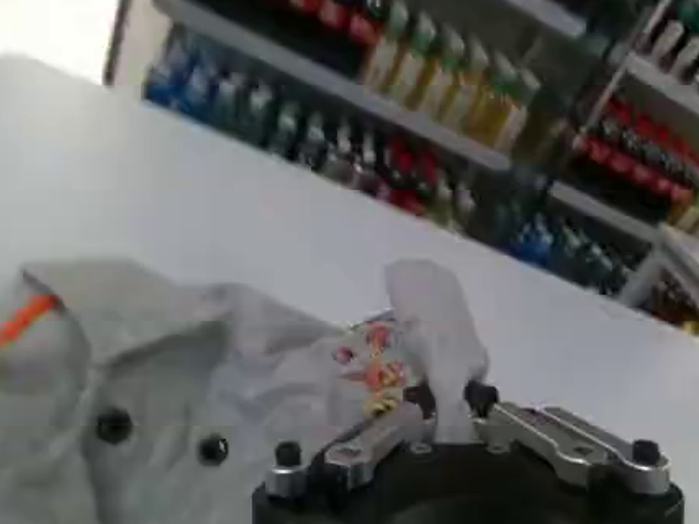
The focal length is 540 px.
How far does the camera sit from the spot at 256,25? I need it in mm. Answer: 1210mm
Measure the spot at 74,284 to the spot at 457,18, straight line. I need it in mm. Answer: 1408mm
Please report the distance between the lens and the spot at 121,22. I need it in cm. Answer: 111.9cm
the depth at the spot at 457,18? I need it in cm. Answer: 147.0cm
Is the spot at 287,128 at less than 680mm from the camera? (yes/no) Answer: No
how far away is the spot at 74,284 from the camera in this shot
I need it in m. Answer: 0.329m
